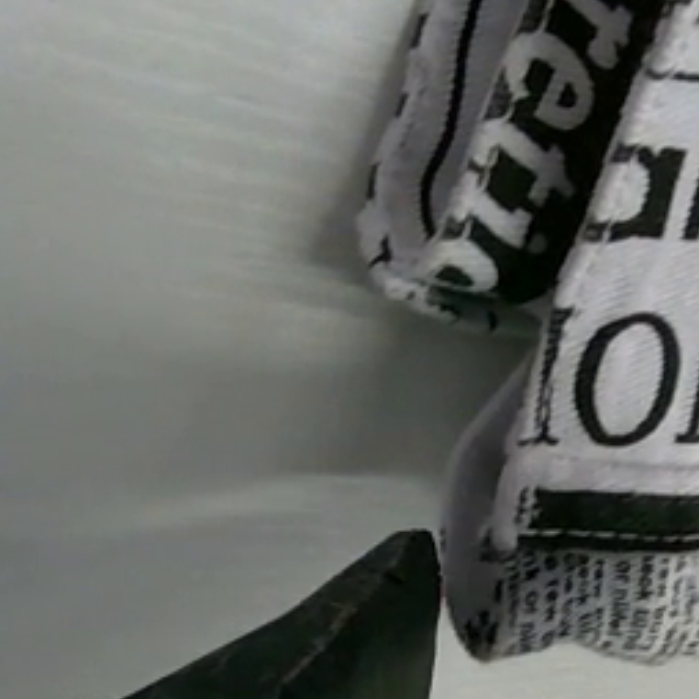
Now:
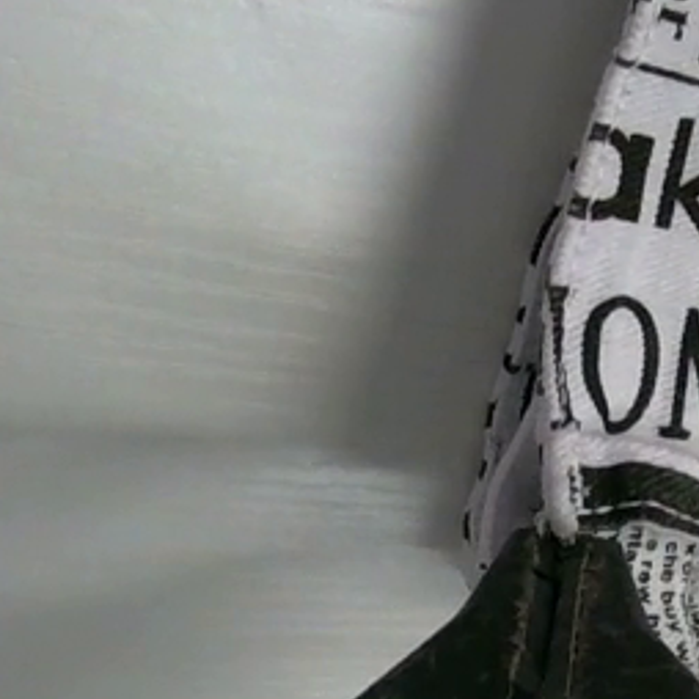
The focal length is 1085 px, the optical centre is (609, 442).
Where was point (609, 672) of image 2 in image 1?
on the gripper
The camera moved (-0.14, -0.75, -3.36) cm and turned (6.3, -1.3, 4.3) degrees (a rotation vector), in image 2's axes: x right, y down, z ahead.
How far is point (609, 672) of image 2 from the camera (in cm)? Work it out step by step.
Same point in image 1: it moves with the camera, so can't triangulate
Depth by eye ~ 9.4 cm
